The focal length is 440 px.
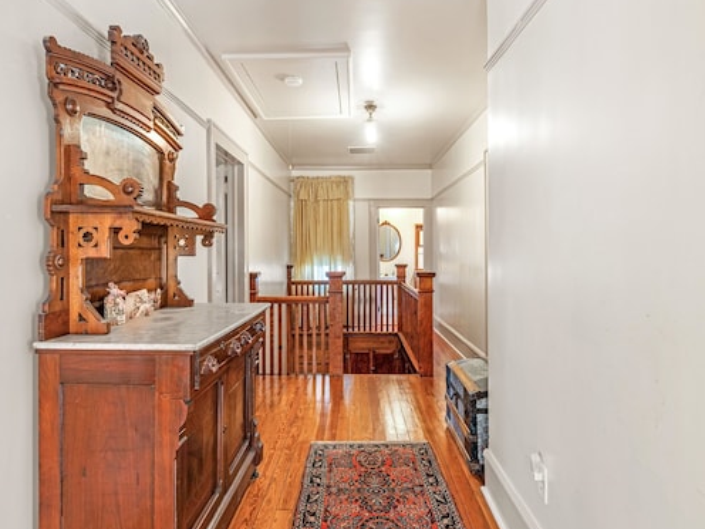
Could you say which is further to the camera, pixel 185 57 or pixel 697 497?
pixel 185 57

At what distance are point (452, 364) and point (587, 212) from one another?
206 cm

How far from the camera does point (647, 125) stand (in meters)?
1.06

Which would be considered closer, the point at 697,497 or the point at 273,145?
the point at 697,497

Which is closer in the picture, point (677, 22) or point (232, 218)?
point (677, 22)

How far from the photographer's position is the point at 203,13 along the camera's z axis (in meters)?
2.70

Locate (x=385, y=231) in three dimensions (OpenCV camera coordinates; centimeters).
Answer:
(77, -80, 1053)

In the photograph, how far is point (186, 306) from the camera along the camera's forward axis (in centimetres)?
248

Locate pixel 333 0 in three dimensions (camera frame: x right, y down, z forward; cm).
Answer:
(-12, -157, 260)

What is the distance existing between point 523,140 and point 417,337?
313 centimetres

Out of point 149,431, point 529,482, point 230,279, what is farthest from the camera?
point 230,279

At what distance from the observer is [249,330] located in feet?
7.33

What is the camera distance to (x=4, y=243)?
54.0 inches

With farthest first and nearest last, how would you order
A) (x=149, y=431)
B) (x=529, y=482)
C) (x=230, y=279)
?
(x=230, y=279) → (x=529, y=482) → (x=149, y=431)

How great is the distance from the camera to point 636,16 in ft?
3.57

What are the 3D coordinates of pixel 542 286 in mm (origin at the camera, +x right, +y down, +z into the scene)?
(698, 80, 1679)

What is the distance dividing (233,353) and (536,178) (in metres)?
1.45

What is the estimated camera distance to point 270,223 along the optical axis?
5.94 meters

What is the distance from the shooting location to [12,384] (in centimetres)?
141

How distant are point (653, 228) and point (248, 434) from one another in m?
2.18

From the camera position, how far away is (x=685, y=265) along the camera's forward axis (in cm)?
94

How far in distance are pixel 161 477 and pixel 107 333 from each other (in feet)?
1.78

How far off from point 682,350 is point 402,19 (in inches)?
102
